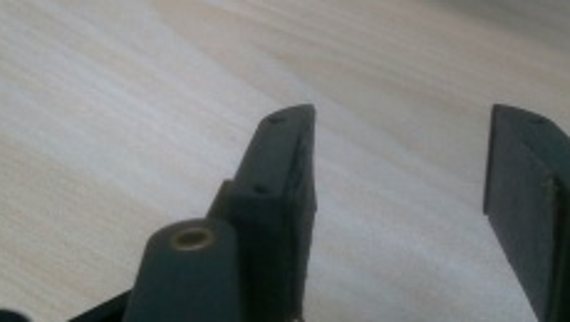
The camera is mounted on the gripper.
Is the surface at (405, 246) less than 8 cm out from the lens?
No.
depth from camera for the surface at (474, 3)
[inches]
Roughly 6.9 in.
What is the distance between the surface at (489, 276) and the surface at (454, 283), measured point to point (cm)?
Roughly 1.0 cm.
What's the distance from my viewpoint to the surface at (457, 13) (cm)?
Roughly 17.4 cm.
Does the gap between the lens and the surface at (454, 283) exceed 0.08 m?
Yes.
